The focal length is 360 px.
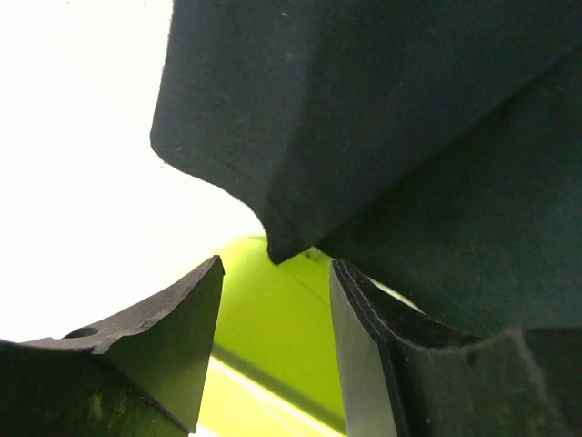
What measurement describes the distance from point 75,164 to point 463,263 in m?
0.261

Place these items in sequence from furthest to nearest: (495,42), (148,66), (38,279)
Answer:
(38,279)
(148,66)
(495,42)

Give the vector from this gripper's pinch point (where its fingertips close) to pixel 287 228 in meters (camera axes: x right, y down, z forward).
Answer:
(0.004, -0.016, 0.016)

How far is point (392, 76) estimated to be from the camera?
4.19 inches

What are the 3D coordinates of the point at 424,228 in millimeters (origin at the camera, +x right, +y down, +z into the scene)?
(53, 2, 144)

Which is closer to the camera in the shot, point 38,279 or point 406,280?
point 406,280

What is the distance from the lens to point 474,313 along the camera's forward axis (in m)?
0.159

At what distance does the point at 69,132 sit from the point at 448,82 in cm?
22.7

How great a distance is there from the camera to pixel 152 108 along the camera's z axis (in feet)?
0.567

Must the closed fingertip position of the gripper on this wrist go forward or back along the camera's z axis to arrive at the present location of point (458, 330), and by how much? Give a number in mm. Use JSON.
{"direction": "forward", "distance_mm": 21}

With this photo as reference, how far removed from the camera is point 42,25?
167mm

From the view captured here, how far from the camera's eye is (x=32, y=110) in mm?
229

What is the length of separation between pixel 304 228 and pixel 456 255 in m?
0.065

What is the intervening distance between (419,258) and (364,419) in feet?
0.287

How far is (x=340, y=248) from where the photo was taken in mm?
178

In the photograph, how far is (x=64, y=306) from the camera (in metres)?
0.369

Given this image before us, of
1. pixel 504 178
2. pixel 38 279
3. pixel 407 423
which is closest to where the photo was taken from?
pixel 407 423

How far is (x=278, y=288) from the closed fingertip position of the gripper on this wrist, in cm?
2.3

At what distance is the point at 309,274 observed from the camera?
0.182 meters

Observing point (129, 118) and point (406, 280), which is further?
point (129, 118)

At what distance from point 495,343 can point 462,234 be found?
0.356 feet

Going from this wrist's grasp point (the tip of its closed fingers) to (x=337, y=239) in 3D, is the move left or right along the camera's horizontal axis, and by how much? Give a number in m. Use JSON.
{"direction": "right", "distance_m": 0.028}

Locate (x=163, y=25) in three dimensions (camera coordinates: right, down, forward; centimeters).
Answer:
(-5.0, -7.5, 13.5)

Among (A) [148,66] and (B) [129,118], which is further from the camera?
(B) [129,118]

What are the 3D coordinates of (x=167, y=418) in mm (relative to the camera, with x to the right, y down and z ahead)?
(-28, 44, 79)

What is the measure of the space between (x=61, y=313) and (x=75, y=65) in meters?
0.288

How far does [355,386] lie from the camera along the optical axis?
0.302 ft
